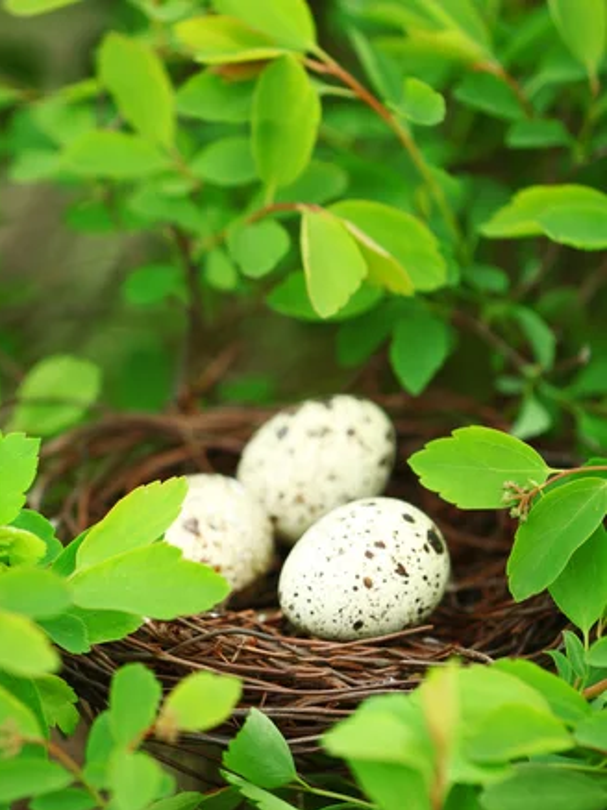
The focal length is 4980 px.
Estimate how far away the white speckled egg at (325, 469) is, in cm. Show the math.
Endpoints: (251, 493), (388, 416)
Physical span ≈ 2.5 cm
Span in the image = √((388 - 251)² + (493 - 416)²) = 157 px
Distance from the camera = focal length · physical span / span in the image = 4980 · 2.5 / 157 = 79.3 cm
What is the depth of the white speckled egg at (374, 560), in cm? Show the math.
Endpoints: (280, 570), (450, 570)
Physical span ≈ 2.6 cm
Span in the image = 450 - 280 = 170 px
Distance from the camera = focal length · physical span / span in the image = 4980 · 2.6 / 170 = 76.2 cm
